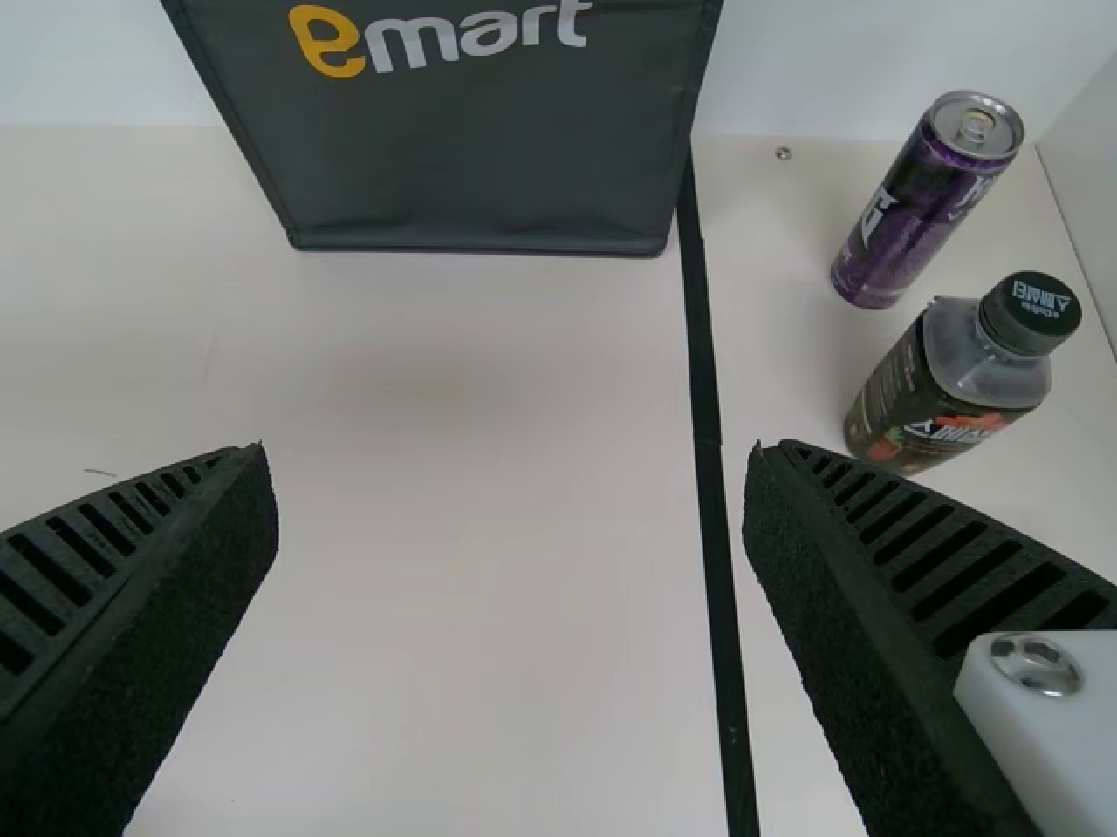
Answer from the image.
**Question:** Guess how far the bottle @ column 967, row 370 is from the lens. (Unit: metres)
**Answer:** Somewhere near 0.351 metres.

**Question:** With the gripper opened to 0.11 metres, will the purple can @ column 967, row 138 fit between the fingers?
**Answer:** yep

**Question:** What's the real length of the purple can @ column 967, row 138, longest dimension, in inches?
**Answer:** It's 6.1 inches long.

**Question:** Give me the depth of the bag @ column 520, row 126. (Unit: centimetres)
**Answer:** It's roughly 41.8 centimetres from the lens.

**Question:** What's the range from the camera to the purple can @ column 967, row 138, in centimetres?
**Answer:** 39.1 centimetres or so.

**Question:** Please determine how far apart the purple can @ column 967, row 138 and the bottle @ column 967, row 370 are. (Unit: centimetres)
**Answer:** approx 14.5 centimetres

